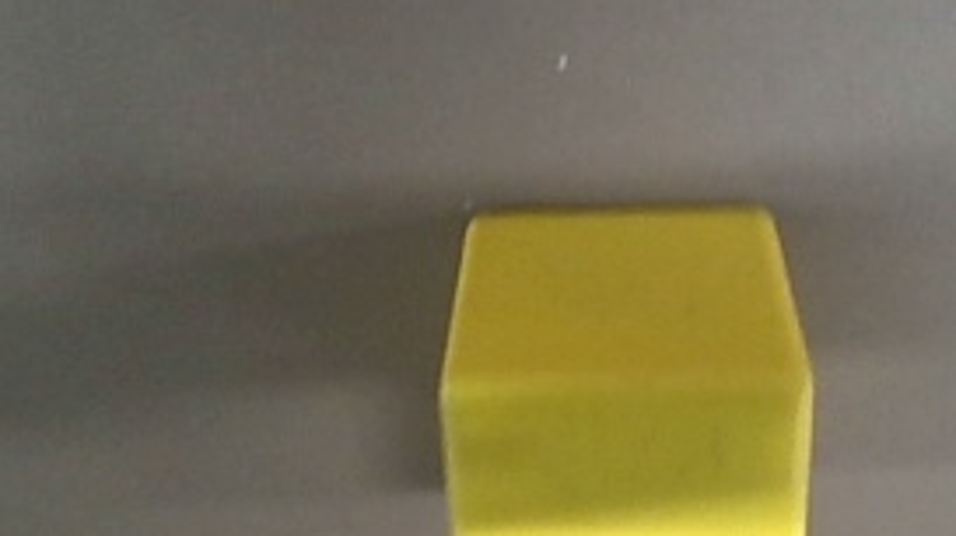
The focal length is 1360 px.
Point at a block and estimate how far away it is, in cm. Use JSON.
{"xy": [625, 436], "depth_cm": 18.4}
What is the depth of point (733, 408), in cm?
18.1
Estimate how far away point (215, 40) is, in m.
0.210
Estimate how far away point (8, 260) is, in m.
0.227
